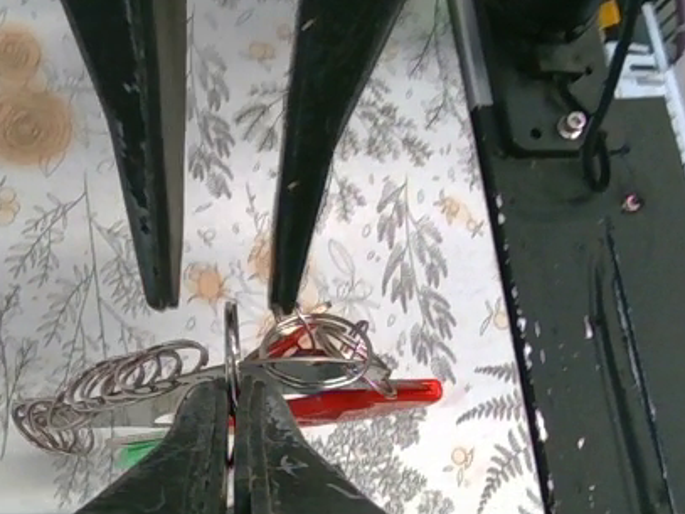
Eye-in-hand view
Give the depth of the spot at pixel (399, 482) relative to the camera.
Roughly 33.5 centimetres from the viewpoint.
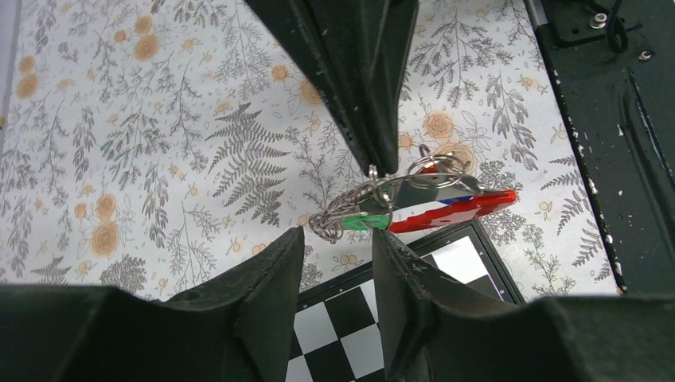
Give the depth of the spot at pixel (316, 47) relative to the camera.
Roughly 11.1 centimetres from the viewpoint.
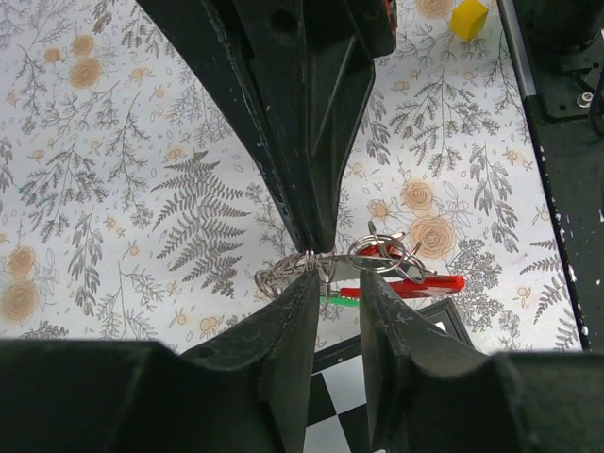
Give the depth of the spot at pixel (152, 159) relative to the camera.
Roughly 44.5 centimetres from the viewpoint.
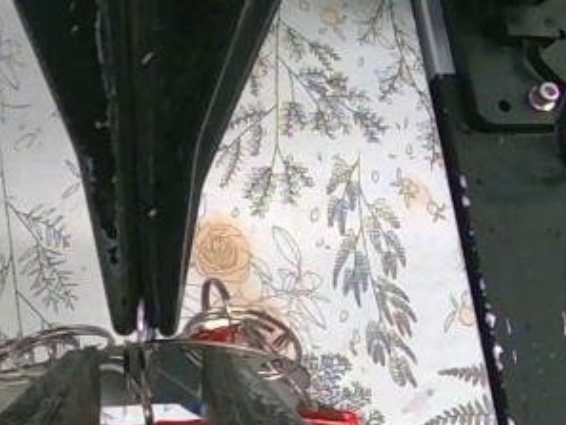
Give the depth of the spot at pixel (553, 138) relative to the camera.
Roughly 42.9 centimetres from the viewpoint.
